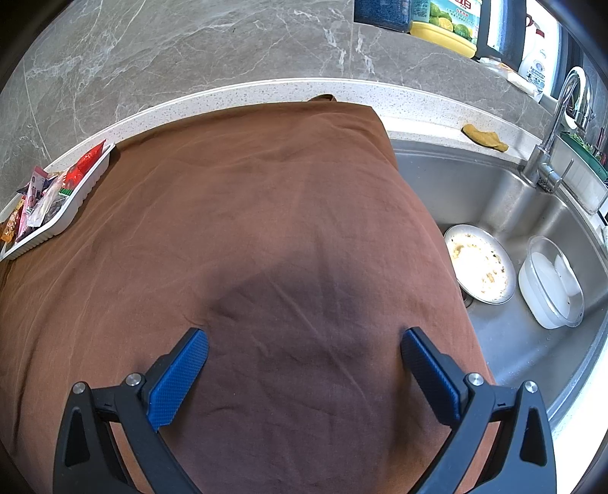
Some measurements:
Q1. depth from camera for the steel sink at (494,190)
Reply in plain English.
A1. The camera's distance to the steel sink at (494,190) comes out to 39.4 centimeters.

Q2. depth from camera for the dirty plate at (479,266)
Reply in plain English.
A2. The camera's distance to the dirty plate at (479,266) comes out to 41.5 centimeters.

Q3. depth from camera for the spot at pixel (250,178)
Reply in plain English.
A3. The camera's distance to the spot at pixel (250,178) comes out to 20.6 centimeters.

Q4. depth from camera for the spot at pixel (312,363)
Reply in plain English.
A4. The camera's distance to the spot at pixel (312,363) comes out to 11.7 centimeters.

Q5. depth from camera for the spot at pixel (454,377)
Reply in plain English.
A5. The camera's distance to the spot at pixel (454,377) comes out to 6.9 centimeters.

Q6. depth from camera for the spot at pixel (201,274)
Reply in plain English.
A6. The camera's distance to the spot at pixel (201,274) comes out to 14.9 centimeters.

Q7. From where this photo was taken, how far away is the spot at pixel (170,173)? Reply in plain English.
A7. The spot at pixel (170,173) has a depth from the camera of 21.6 centimeters.

Q8. Depth estimate for the spot at pixel (395,92), please. Reply in plain English.
A8. From the lens, the spot at pixel (395,92) is about 29.7 centimeters away.

